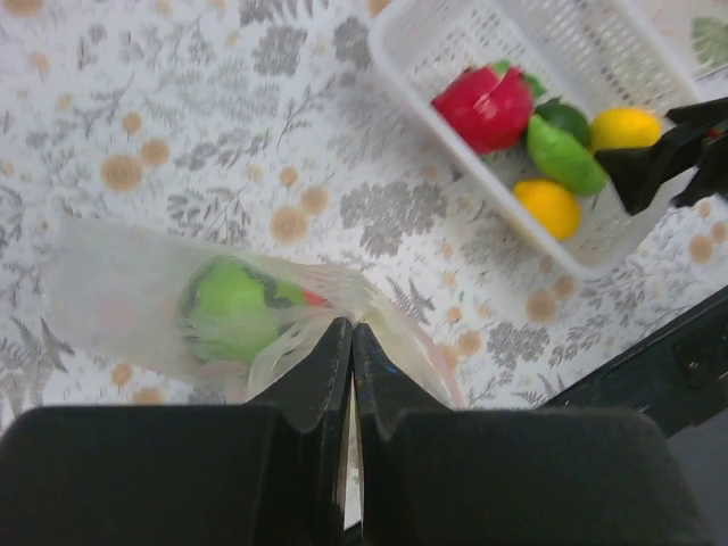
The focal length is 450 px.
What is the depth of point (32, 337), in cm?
44.5
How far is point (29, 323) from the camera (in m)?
0.445
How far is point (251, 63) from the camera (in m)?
0.495
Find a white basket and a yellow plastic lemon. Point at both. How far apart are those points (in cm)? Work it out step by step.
White basket: pixel (595, 54), depth: about 52.2 cm
Yellow plastic lemon: pixel (547, 199), depth: about 49.0 cm
Offset across the image: about 19.2 cm
Depth offset = 52.2 - 49.0 = 3.2 cm
Distance = sqrt(offset across the image^2 + depth offset^2) = sqrt(19.2^2 + 3.2^2) = 19.5 cm
